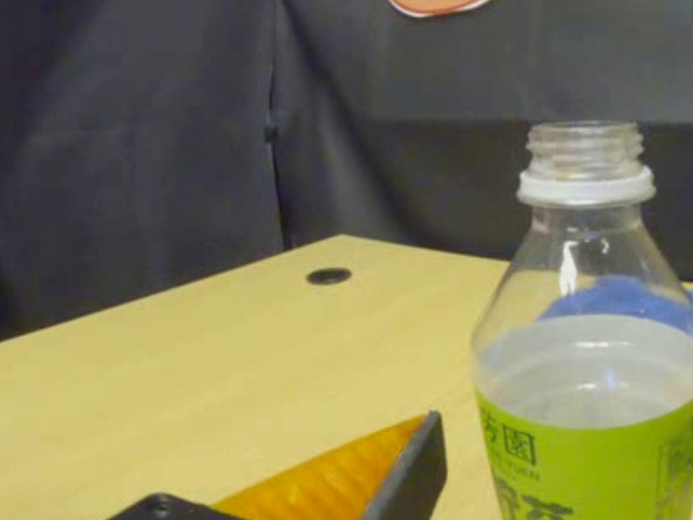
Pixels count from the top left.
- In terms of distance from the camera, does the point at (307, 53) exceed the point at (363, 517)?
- yes
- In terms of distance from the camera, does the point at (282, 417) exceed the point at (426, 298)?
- no
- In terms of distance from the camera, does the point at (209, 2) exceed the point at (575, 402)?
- yes
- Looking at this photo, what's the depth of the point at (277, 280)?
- 71.0cm
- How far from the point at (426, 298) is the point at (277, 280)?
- 22.9cm
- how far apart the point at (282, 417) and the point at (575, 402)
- 31.3cm
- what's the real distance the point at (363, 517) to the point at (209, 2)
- 107.1cm
